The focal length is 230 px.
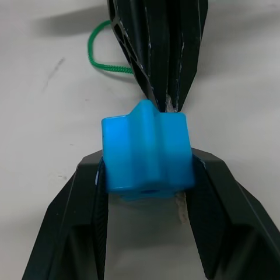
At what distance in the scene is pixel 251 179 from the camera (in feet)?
0.315

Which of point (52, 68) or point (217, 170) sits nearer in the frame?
point (217, 170)

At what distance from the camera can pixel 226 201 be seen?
63 millimetres

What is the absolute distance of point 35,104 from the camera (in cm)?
11.1

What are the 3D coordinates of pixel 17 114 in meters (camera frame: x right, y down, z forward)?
(-0.061, -0.013, 0.109)

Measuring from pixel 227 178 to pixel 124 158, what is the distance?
0.032 meters

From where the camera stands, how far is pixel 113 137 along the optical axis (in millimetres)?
79

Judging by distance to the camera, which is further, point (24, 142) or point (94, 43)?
point (94, 43)

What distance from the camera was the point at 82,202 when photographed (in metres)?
0.061

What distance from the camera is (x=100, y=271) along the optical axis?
0.216 ft

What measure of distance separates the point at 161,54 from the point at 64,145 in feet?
0.188

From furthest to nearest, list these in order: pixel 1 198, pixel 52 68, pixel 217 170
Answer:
pixel 52 68, pixel 1 198, pixel 217 170

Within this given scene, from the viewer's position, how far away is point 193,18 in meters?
0.085

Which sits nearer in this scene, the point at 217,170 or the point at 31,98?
the point at 217,170

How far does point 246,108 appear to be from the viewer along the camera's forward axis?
0.109 metres

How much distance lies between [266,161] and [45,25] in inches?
5.35

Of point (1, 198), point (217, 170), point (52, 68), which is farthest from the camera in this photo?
point (52, 68)

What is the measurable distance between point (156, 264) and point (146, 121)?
0.050m

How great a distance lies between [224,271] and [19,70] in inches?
5.01

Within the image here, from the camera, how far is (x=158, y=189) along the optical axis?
76mm

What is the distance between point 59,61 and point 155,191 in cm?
8.7

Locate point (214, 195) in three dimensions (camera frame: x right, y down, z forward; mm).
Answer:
(20, 15, 65)

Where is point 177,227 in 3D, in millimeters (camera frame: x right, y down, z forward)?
(14, 33, 86)
